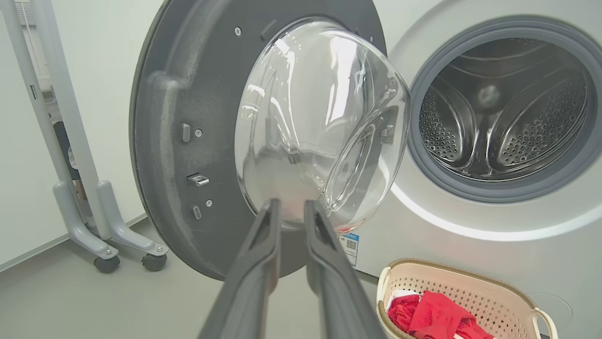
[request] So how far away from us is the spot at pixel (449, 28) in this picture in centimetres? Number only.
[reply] 50.7
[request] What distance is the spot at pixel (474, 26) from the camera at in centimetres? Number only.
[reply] 48.6
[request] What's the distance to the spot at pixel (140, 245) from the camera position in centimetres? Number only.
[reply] 73.5
